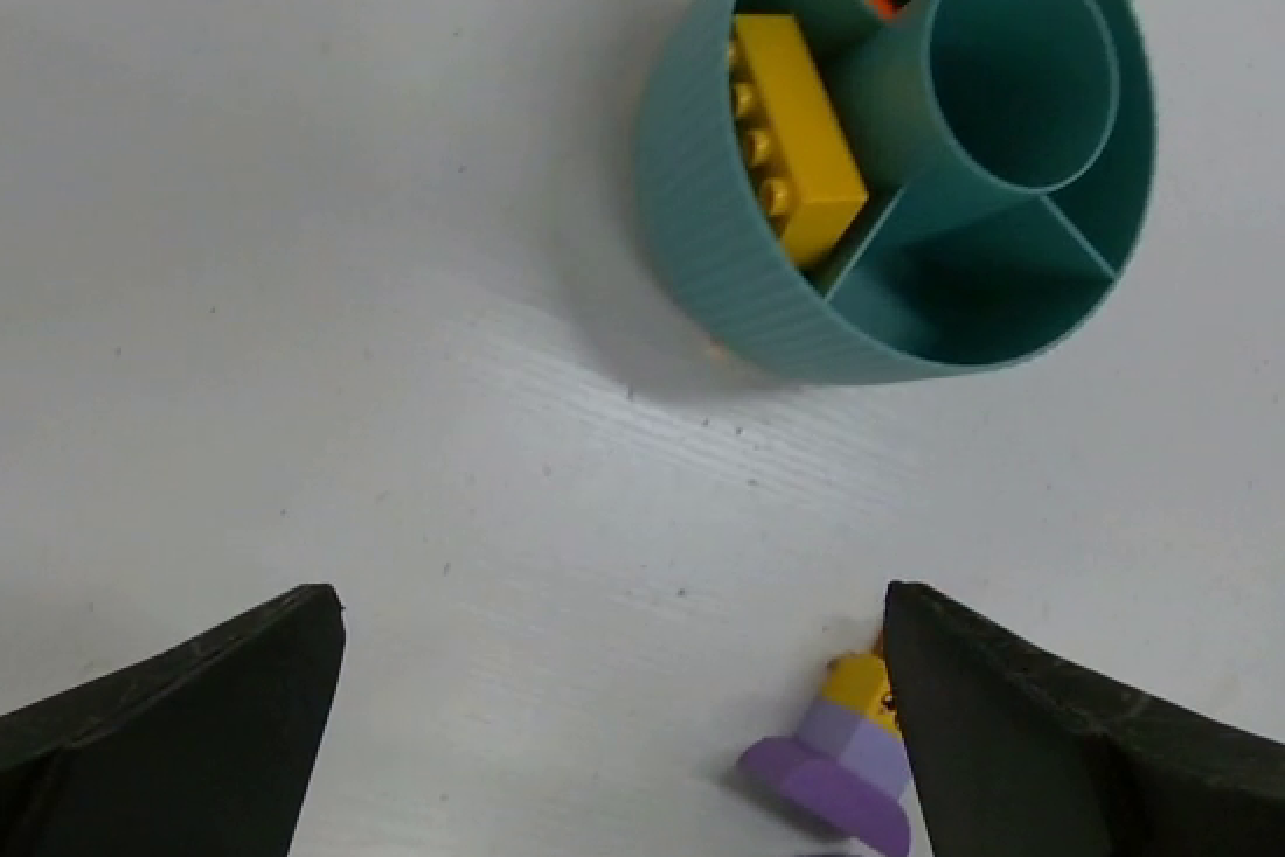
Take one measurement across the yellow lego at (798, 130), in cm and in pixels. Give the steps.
Physical size ~ 2.7 cm
Endpoints: (744, 153), (835, 116)
Size in pixels = sqrt((835 - 744)**2 + (153 - 116)**2) = 98 px
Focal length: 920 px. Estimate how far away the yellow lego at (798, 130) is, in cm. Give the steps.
Distance = focal length * physical size / size in pixels = 920 * 2.7 / 98 = 25.3 cm
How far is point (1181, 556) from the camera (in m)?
0.419
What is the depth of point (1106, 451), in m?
0.401
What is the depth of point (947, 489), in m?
0.372
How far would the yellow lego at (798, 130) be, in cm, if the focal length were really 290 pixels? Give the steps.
Distance = focal length * physical size / size in pixels = 290 * 2.7 / 98 = 8.0 cm
